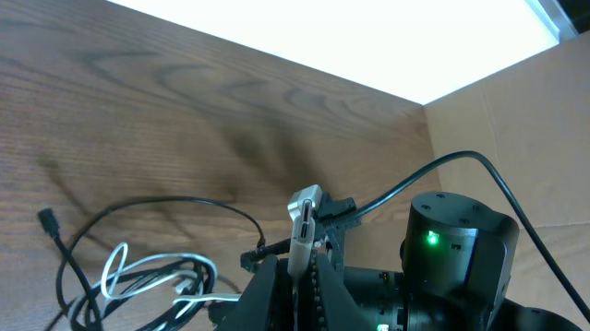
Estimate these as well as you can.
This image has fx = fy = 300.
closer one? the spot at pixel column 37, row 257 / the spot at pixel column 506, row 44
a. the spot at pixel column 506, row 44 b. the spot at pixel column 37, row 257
b
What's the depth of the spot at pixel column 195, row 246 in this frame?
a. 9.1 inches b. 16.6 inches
b
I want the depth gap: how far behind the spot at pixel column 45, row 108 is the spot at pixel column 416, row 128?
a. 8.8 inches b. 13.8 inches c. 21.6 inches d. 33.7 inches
c
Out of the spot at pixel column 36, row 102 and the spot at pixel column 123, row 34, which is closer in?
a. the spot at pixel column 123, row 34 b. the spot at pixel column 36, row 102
b
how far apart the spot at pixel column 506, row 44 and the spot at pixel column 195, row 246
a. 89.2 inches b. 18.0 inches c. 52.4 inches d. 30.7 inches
d
